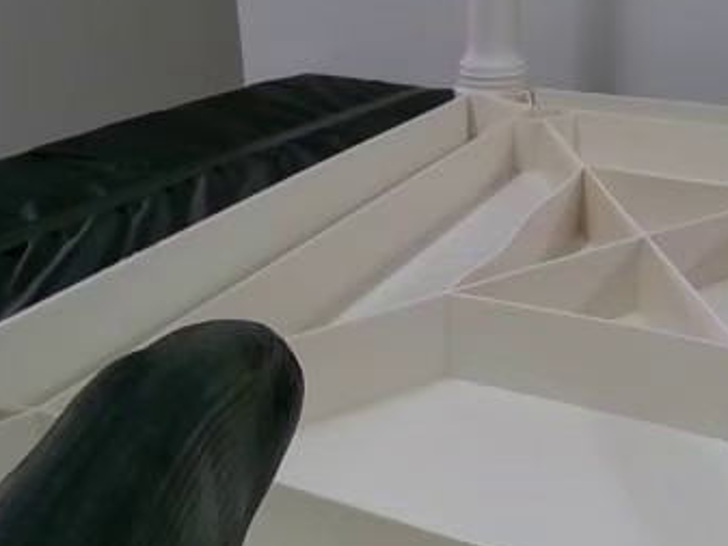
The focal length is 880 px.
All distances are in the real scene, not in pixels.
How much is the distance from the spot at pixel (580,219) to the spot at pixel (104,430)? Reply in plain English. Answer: Going straight from the spot at pixel (580,219) to the spot at pixel (104,430) covers 34.8 centimeters.
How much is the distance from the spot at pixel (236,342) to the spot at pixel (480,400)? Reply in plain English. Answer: Going straight from the spot at pixel (236,342) to the spot at pixel (480,400) covers 19.4 centimeters.
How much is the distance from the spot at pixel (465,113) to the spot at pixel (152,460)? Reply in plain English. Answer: Going straight from the spot at pixel (465,113) to the spot at pixel (152,460) covers 50.2 centimeters.
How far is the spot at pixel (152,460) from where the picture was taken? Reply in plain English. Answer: Along the camera's viewing axis, the spot at pixel (152,460) is 7.1 centimeters out.
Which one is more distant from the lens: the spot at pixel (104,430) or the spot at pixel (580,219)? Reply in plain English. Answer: Looking at the spot at pixel (104,430) and the spot at pixel (580,219), the one further back is the spot at pixel (580,219).
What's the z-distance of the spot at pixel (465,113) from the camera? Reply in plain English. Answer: From the viewpoint of this photo, the spot at pixel (465,113) is 55.2 centimeters away.
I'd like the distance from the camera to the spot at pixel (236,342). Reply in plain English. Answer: In this image, the depth of the spot at pixel (236,342) is roughly 9.1 centimeters.
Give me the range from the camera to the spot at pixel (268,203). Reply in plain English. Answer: The distance from the camera to the spot at pixel (268,203) is 35.7 centimeters.
